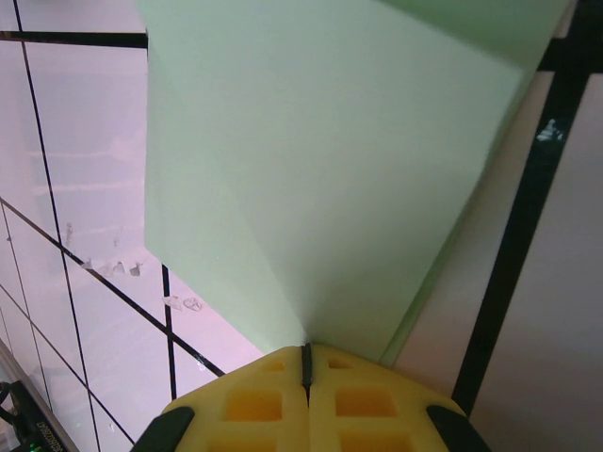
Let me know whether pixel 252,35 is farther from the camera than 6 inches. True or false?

False

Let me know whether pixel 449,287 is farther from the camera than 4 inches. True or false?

False

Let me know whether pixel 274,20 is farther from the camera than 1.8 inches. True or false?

True

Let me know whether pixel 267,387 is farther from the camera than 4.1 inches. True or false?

False

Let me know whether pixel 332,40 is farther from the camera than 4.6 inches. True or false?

False

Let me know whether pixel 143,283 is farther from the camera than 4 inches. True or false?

True

